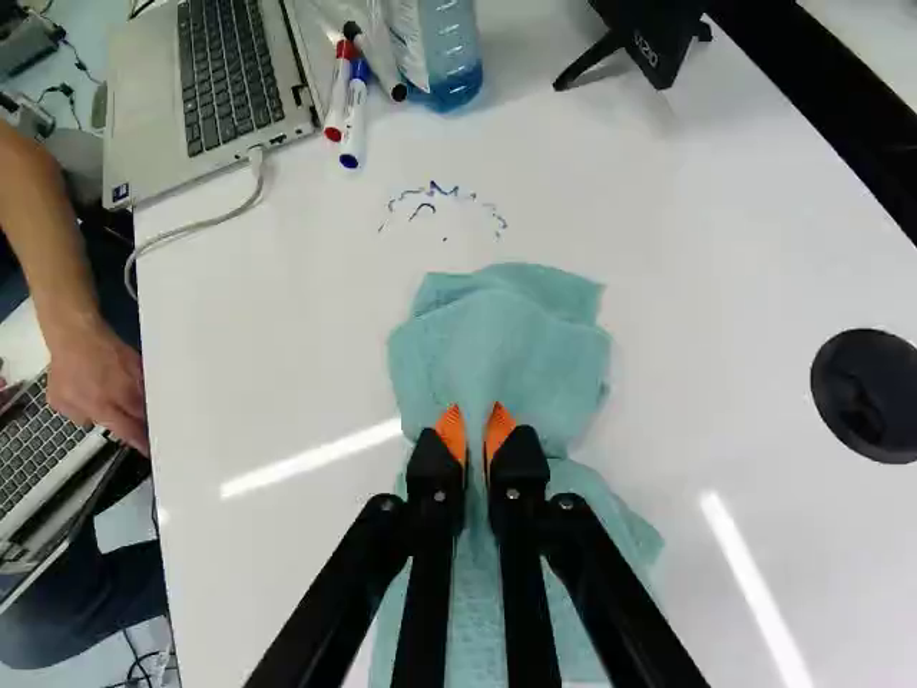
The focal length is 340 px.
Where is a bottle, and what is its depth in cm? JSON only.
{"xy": [434, 32], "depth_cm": 25.5}
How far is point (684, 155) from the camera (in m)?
0.280
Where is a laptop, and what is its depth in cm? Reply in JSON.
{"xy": [215, 79], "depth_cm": 34.8}
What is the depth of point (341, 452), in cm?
24.1
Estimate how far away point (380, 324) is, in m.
0.265
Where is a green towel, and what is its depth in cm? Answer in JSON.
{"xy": [505, 333], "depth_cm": 18.7}
